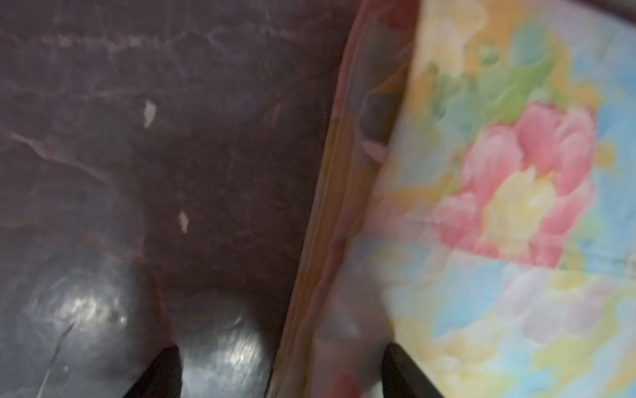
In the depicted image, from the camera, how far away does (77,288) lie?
0.274 feet

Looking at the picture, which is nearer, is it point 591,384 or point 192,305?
point 192,305

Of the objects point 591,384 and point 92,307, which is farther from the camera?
point 591,384

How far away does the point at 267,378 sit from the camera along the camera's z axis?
0.109m

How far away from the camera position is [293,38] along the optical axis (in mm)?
89

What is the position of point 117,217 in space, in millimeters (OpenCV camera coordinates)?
(-55, 5, 83)

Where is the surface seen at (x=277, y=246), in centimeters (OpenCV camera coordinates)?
(-1.3, 1.3, 10.0)

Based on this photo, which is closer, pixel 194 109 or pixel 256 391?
pixel 194 109

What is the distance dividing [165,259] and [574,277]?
0.120m

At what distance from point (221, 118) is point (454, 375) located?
0.101m

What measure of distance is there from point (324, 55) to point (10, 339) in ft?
0.371

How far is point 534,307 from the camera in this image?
108 mm

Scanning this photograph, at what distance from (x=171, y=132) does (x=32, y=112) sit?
33 millimetres

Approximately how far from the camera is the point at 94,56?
2.90 inches

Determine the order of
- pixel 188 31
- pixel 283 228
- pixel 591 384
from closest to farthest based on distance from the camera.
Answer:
pixel 188 31, pixel 283 228, pixel 591 384

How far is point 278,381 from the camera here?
0.107 metres

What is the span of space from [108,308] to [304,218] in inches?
2.41

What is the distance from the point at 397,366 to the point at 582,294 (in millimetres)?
65

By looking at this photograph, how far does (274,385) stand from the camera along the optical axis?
0.108 metres

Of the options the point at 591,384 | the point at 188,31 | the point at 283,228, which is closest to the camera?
the point at 188,31

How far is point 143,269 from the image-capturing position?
8.8 centimetres

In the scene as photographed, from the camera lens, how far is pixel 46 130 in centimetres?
7.3

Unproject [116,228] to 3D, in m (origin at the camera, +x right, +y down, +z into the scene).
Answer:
(-0.055, 0.008, 0.084)
